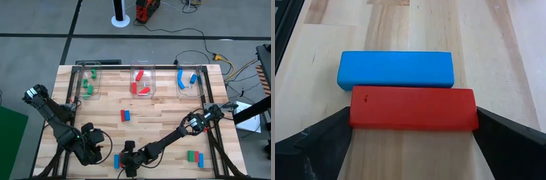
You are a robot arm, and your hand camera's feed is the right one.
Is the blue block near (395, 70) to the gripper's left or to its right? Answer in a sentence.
Measured against the claw, the blue block near (395, 70) lies left.

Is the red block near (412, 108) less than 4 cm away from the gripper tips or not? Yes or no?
yes

